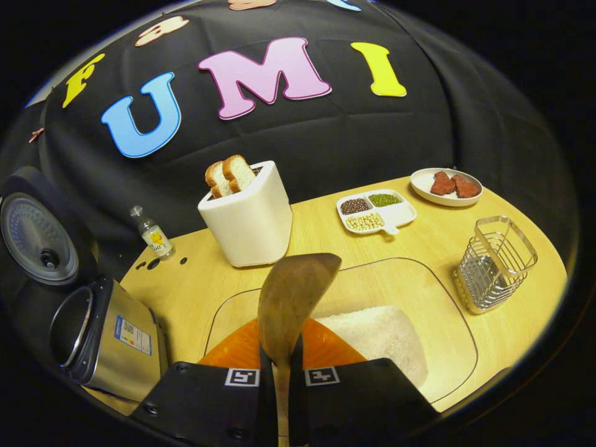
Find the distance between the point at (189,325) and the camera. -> ~10.5 inches.
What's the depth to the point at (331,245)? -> ~14.7 inches.
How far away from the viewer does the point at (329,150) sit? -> ~23.0 inches.
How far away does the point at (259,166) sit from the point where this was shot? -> ~16.3 inches.
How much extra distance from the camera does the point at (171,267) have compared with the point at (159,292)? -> ~3.0 inches.
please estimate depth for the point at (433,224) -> ~13.1 inches.
